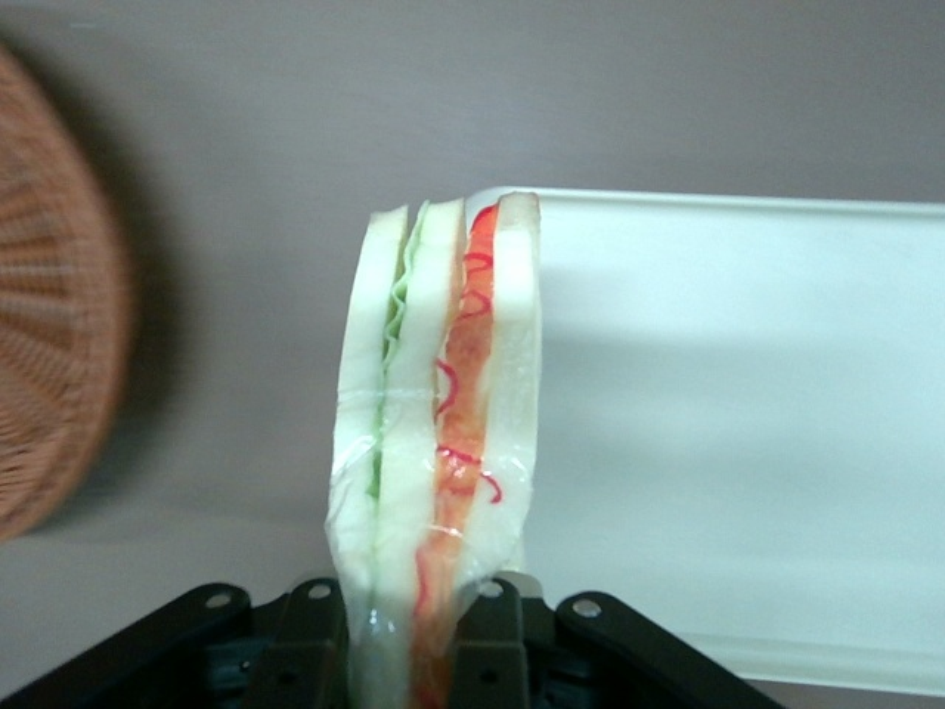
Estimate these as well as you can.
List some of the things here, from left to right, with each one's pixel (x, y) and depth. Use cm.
1. brown wicker basket: [65, 290], 30.1 cm
2. white rectangular tray: [741, 442], 30.7 cm

